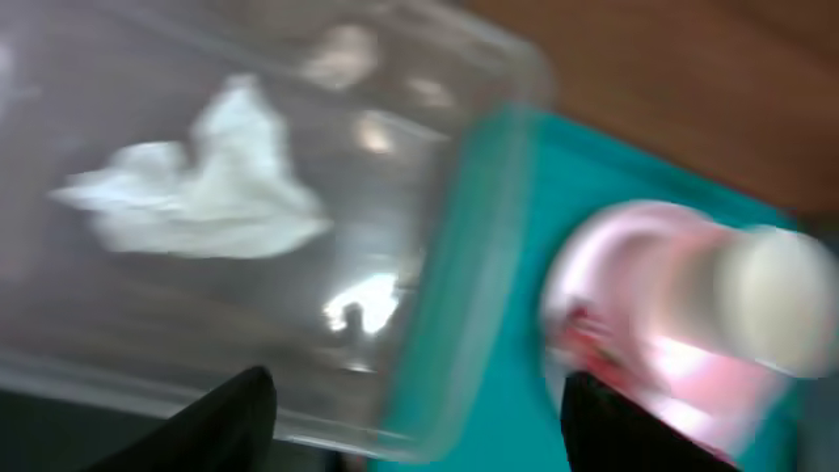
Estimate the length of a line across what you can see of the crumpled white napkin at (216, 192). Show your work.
Physical size ~ 10.0 cm
Edges: (123, 251), (289, 147)
Size in the image = sqrt((289 - 123)**2 + (251 - 147)**2) = 196 px
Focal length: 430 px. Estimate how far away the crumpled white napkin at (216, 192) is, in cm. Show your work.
Distance = focal length * physical size / size in the image = 430 * 10.0 / 196 = 21.9 cm
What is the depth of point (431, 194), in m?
0.274
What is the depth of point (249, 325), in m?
0.241
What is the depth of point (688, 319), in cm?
24.5
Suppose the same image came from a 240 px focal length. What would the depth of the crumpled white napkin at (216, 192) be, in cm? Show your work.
Distance = focal length * physical size / size in the image = 240 * 10.0 / 196 = 12.2 cm
